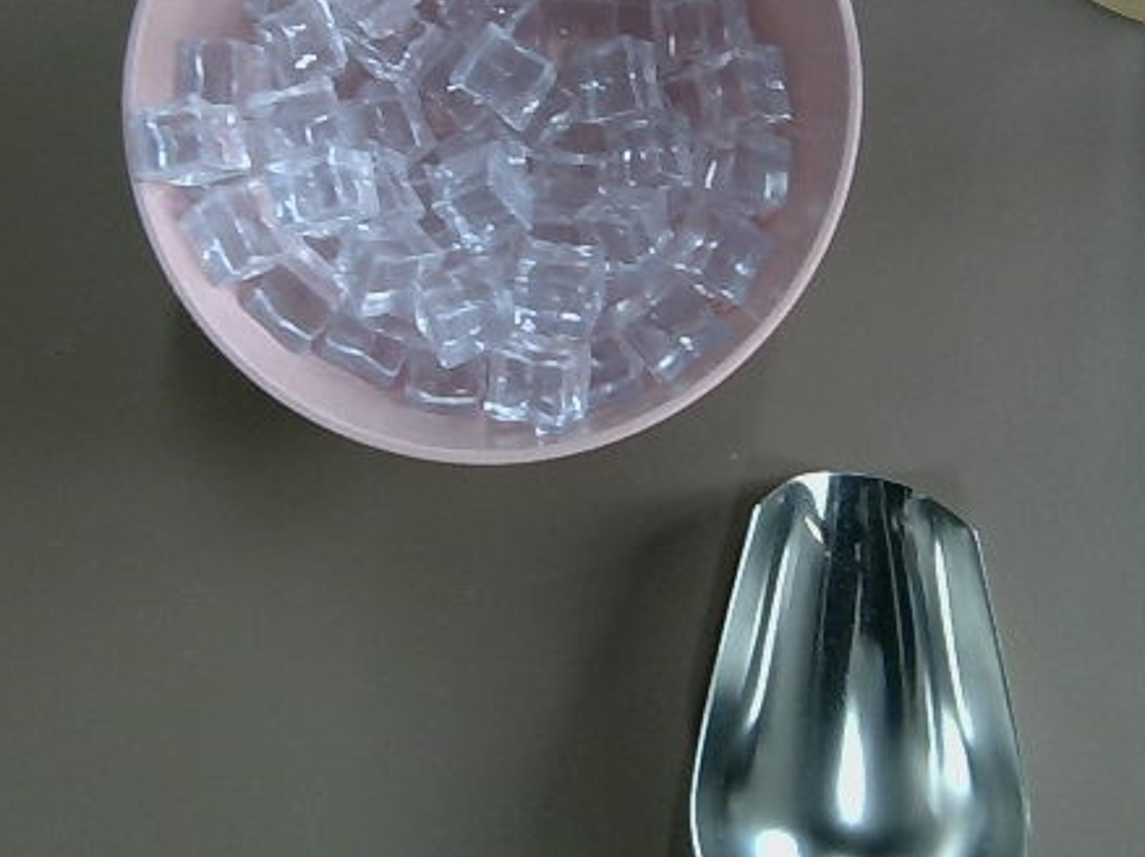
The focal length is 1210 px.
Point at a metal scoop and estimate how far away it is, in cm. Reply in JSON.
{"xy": [858, 745], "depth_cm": 36.6}
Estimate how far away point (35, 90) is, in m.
0.433
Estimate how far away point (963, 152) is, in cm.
41.0
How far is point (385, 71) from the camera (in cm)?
36.5
